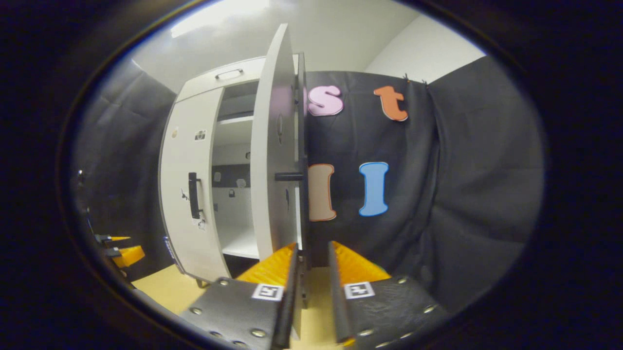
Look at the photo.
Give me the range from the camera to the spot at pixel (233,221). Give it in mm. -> 686 mm
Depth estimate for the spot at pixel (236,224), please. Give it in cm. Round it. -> 69 cm
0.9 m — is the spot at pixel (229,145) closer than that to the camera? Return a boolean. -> true
